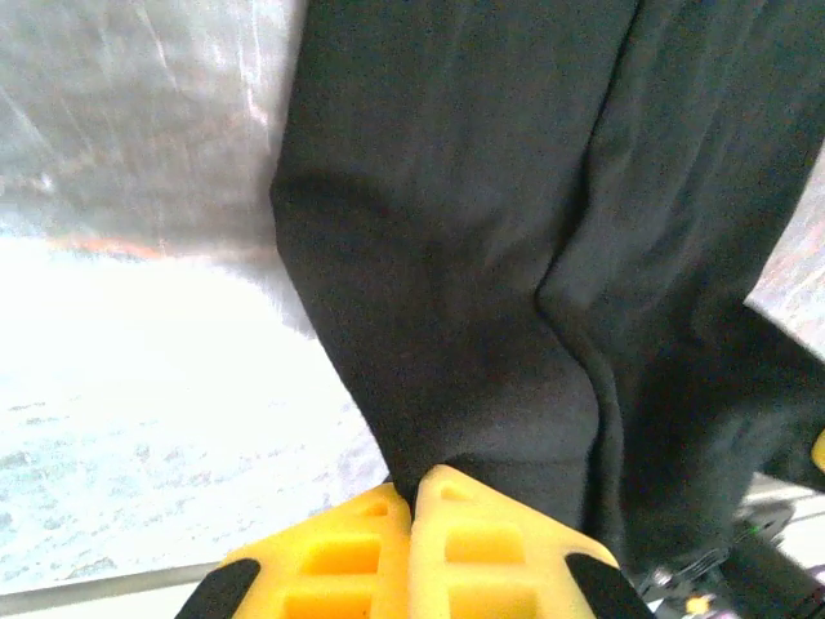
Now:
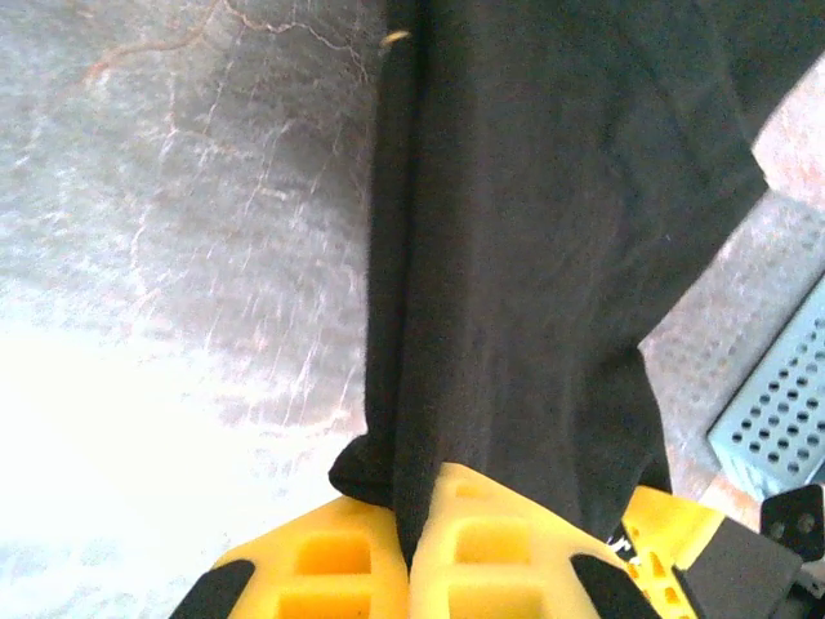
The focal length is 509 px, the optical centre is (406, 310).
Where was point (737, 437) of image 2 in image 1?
out of view
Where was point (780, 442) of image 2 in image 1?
out of view
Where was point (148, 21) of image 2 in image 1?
out of view
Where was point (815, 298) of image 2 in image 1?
out of view
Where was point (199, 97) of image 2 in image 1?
out of view
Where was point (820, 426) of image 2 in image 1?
out of view
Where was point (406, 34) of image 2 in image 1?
out of view
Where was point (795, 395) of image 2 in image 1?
out of view
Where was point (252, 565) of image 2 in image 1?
on the gripper
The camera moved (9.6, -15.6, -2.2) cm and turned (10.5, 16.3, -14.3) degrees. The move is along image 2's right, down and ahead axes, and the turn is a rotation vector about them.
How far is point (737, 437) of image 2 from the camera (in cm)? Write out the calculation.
In image 1: out of view, so can't triangulate
Estimated depth ≈ 47.0 cm
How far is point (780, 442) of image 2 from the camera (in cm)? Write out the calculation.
In image 1: out of view, so can't triangulate
Estimated depth ≈ 45.1 cm
